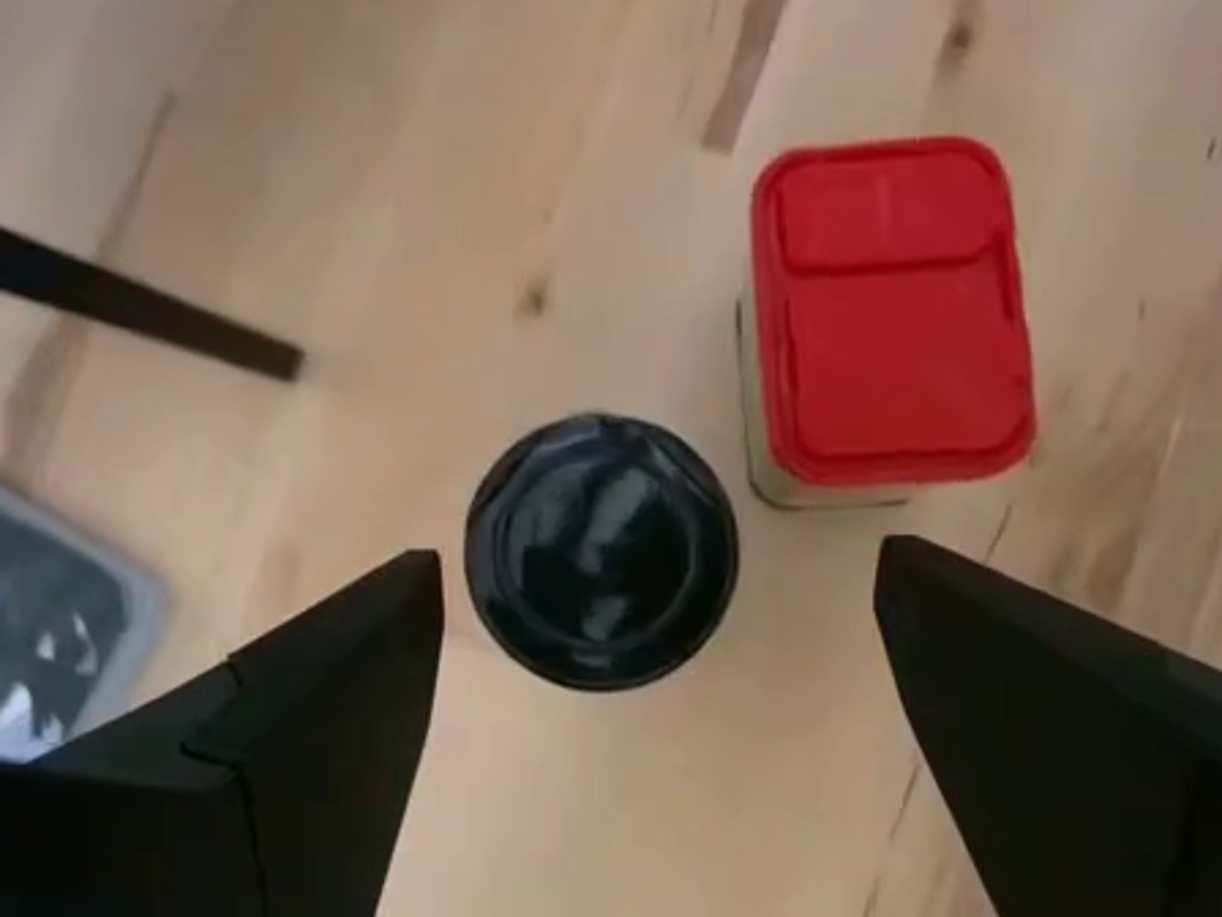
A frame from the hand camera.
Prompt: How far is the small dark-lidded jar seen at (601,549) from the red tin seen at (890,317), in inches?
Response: 2.8in

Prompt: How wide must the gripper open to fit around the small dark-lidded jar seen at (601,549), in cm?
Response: 4.3cm

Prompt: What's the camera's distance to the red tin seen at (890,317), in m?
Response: 0.161m

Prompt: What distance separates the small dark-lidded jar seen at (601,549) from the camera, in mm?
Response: 138mm

